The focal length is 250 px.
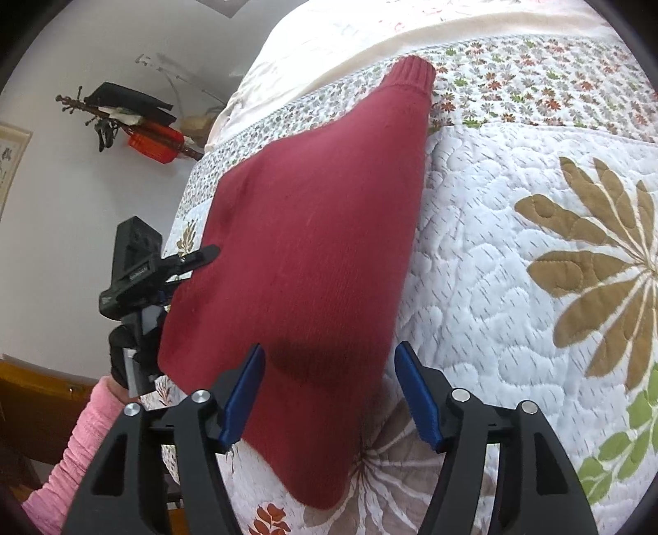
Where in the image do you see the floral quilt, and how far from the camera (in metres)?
(535, 264), 0.109 metres

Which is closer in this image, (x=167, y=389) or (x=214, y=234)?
(x=214, y=234)

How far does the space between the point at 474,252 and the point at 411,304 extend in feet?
0.171

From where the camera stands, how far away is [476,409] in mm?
65

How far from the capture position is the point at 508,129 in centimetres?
13.2

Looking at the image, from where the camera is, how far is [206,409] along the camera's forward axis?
0.230 feet

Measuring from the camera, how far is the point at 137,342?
23.8 centimetres

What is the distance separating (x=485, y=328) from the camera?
0.391 feet

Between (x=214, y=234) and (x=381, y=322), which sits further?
(x=214, y=234)

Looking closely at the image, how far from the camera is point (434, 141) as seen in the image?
17.2 centimetres

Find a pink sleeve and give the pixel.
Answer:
[78, 445]

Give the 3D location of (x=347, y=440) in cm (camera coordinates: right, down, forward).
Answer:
(1.1, 9.5, 12.8)

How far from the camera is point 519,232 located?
0.390 feet

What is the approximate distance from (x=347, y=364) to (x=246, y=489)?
0.762 feet

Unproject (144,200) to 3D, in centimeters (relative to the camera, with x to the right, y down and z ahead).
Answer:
(-149.0, -64.3, 157.1)

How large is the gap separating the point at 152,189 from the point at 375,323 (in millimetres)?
2211

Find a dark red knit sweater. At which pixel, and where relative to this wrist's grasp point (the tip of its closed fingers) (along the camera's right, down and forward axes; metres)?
[313, 255], offset (-0.010, -0.050, 0.014)

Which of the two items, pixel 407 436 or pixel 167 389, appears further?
pixel 167 389

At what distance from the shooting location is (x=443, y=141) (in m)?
0.166

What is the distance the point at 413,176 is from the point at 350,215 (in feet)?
0.163
